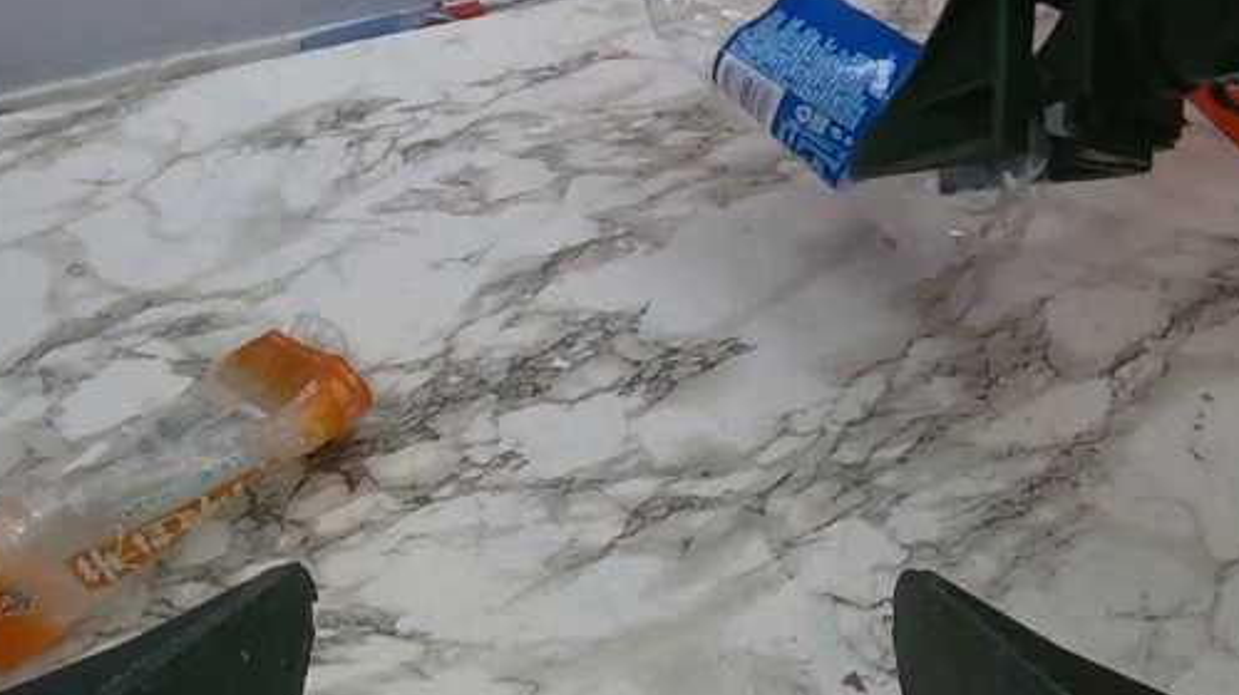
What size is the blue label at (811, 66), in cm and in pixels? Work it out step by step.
Physical size ≈ 6.1 cm
Opposite edges: (771, 132), (849, 5)
Size in pixels = √((849 − 771)² + (132 − 5)²) = 149 px
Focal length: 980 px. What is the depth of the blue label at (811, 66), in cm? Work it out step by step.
Distance from the camera = focal length × physical size / size in pixels = 980 × 6.1 / 149 = 40.1 cm
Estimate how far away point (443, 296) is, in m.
0.480
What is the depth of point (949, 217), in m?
0.513
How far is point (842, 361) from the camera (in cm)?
45.6
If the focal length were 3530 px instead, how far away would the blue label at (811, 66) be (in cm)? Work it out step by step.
Distance from the camera = focal length × physical size / size in pixels = 3530 × 6.1 / 149 = 144.5 cm
